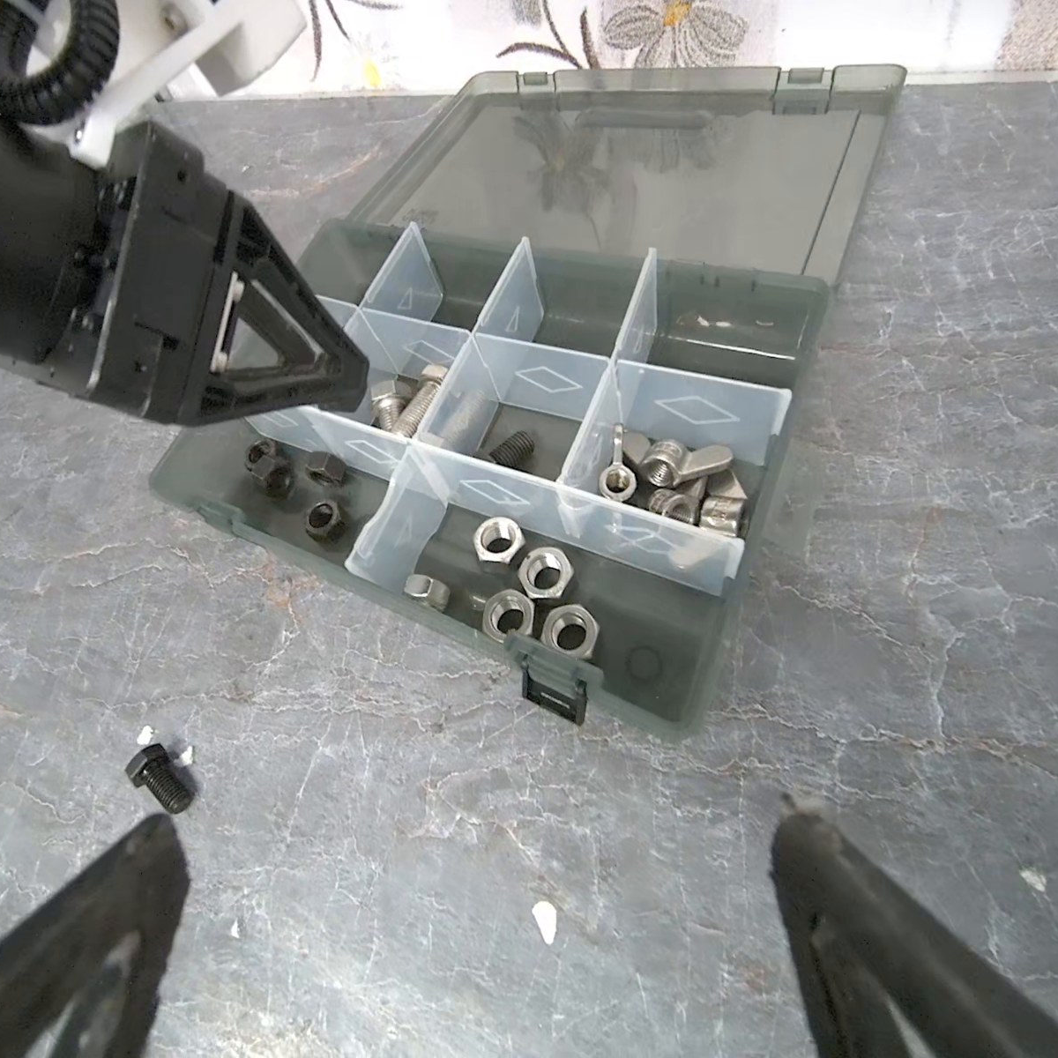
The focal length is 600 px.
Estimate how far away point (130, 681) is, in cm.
33.3
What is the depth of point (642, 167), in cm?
39.9
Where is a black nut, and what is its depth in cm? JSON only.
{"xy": [328, 472], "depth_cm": 33.4}
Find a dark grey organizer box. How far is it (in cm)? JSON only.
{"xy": [645, 204], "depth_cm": 38.3}
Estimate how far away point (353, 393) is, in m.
0.228
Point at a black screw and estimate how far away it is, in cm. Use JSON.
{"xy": [152, 773], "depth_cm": 28.9}
